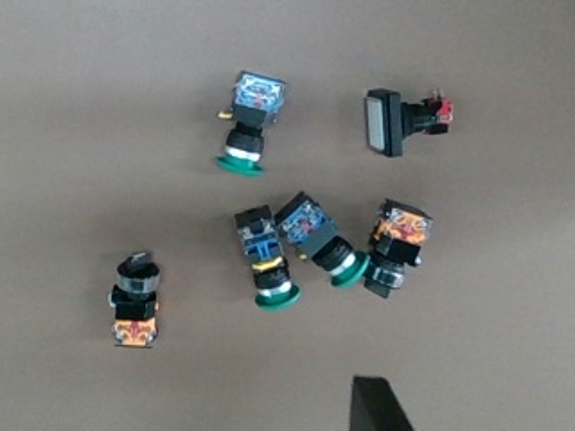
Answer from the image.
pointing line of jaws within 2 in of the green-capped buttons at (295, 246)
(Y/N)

N.

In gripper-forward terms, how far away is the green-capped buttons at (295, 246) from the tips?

0.399 m.

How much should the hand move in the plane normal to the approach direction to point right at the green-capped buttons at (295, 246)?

Right 0.093 m; down 0.075 m.

